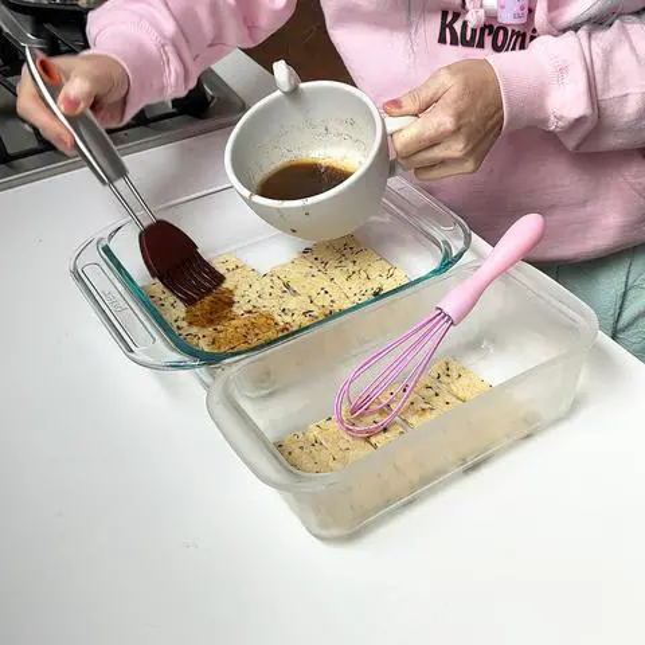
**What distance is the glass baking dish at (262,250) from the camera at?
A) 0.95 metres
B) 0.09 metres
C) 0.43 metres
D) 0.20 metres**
A

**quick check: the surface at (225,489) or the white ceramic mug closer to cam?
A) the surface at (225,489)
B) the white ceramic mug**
A

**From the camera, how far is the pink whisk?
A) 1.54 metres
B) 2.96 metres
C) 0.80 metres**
C

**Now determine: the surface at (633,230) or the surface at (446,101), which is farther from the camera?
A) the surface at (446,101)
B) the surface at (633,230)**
B

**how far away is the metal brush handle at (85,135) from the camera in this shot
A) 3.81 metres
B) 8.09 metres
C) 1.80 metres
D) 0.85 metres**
D

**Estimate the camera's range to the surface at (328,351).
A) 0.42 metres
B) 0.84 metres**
B

